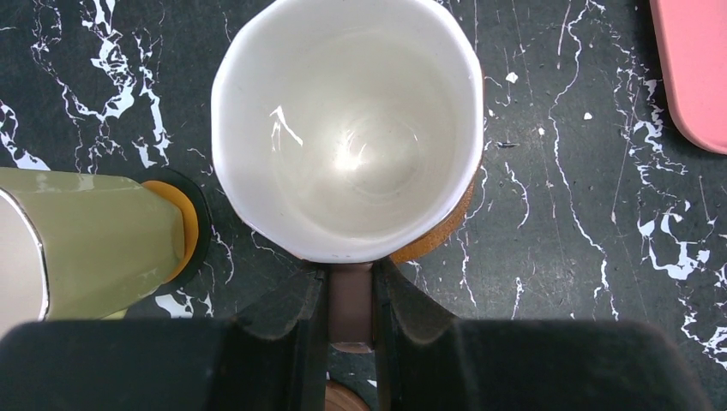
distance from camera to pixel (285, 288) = 10 centimetres.
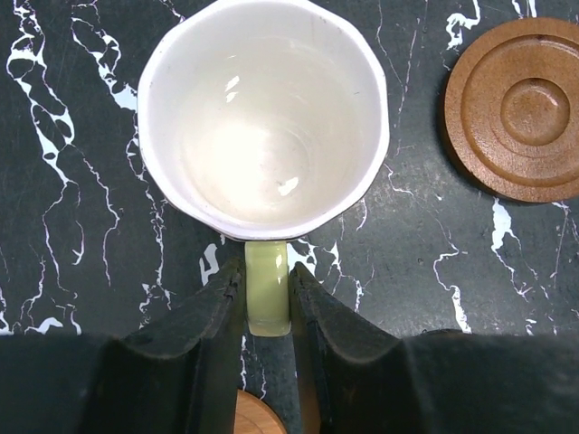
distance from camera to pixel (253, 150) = 17 centimetres.
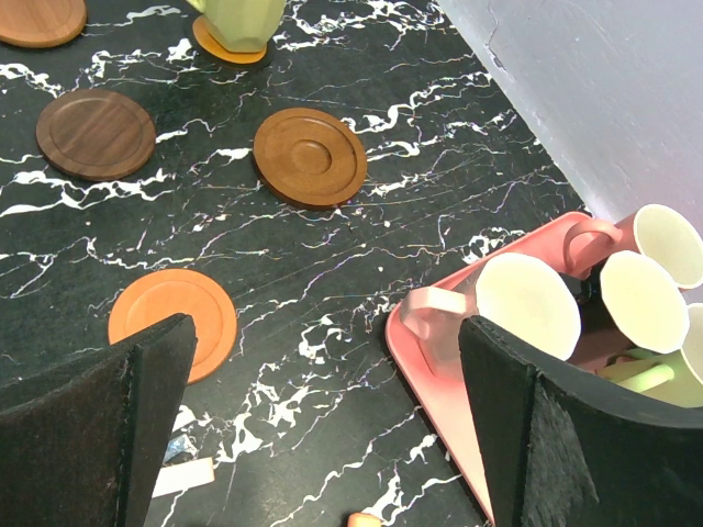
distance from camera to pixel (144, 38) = 45 centimetres.
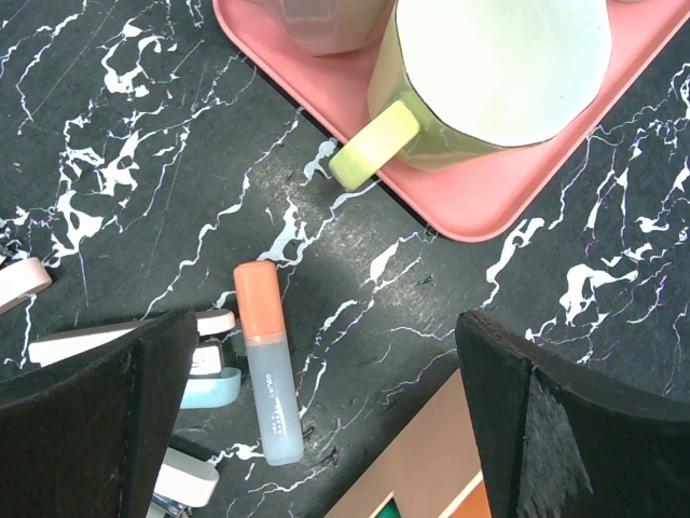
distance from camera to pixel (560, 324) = 30 centimetres.
